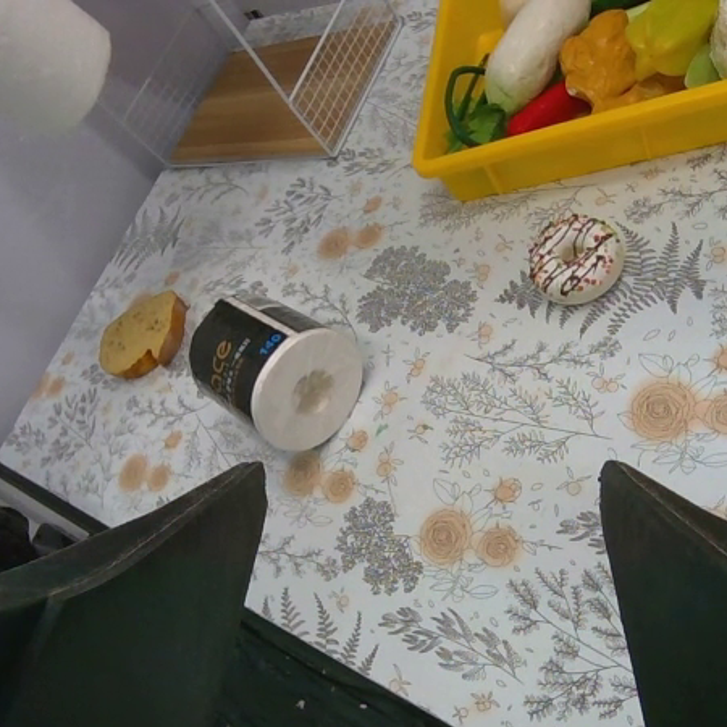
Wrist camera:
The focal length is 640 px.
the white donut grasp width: 6.6 cm
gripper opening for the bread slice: 11.0 cm
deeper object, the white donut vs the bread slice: The bread slice
